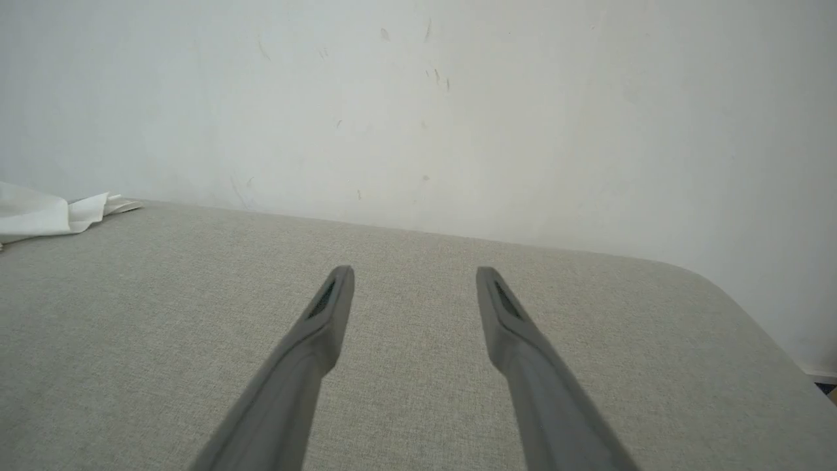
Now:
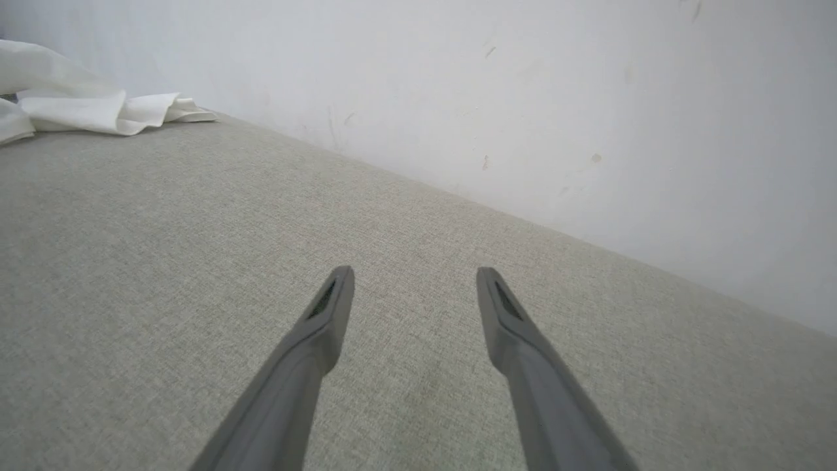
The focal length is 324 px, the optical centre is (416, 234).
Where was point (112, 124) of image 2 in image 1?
[66, 227]
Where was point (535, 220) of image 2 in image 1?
[403, 226]
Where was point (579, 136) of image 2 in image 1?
[409, 167]
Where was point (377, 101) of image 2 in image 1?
[270, 166]
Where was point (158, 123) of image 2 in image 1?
[99, 218]
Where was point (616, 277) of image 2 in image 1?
[430, 247]
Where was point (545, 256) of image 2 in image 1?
[389, 245]
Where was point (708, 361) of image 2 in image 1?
[468, 274]
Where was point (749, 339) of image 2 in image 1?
[500, 260]
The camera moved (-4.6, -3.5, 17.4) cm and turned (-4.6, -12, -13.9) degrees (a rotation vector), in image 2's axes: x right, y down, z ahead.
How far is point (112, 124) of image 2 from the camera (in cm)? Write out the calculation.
Match in image 1: (66, 227)
Lens distortion: too large to triangulate
Estimated depth ≈ 30.9 cm
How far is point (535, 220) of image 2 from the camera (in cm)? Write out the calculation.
Match in image 1: (403, 226)
Lens distortion: small
Corrected for the turn = (403, 226) rotated by (4.6, 12, 13.9) degrees = (476, 205)
Parallax in x = 476 - 535 = -59 px
Pixels from centre = 476 - 416 = 60 px
Depth = (focal length × move right - pixels from centre × move ahead) / parallax = (324 × (-4.6) - 60 × 17.4) / (-59) = (-1490.4 - 1044) / (-59) = -2534.4 / (-59) = 43.0 cm
